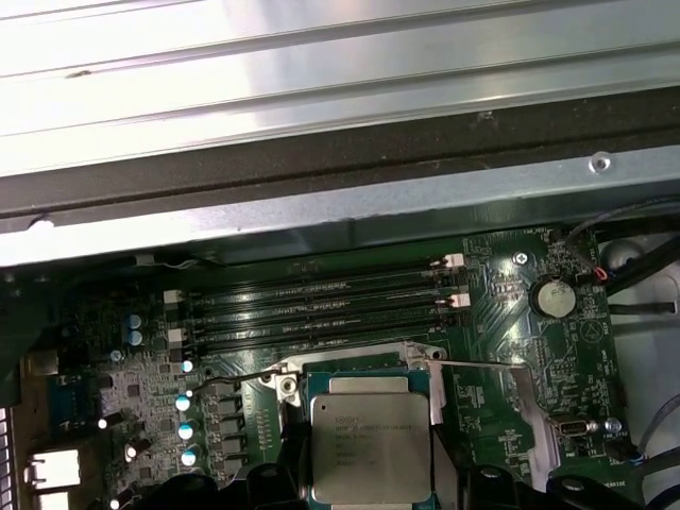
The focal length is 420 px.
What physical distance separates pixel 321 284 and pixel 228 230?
148mm

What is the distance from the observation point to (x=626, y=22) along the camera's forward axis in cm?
26.3

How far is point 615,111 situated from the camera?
0.273 feet

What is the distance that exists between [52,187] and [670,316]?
298 millimetres

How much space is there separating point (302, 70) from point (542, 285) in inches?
7.64

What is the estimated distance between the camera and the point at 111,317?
0.235 m

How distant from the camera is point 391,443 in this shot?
14.2 cm

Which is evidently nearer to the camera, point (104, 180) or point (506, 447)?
point (104, 180)

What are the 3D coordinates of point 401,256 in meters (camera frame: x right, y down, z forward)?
(0.034, -0.003, 0.232)

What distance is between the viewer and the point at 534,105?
0.273 ft

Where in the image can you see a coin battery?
(553, 296)

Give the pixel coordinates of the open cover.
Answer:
[526, 414]

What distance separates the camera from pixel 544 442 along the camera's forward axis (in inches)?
6.41

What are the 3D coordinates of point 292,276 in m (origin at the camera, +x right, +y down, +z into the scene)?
(-0.025, 0.009, 0.234)

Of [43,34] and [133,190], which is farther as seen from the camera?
[43,34]

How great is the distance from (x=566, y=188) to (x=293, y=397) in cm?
18.2

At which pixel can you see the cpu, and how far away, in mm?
[367, 445], 142 mm

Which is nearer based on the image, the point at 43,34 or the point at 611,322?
the point at 611,322

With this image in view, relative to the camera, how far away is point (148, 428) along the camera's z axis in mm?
231

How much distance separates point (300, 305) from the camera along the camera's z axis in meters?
0.232
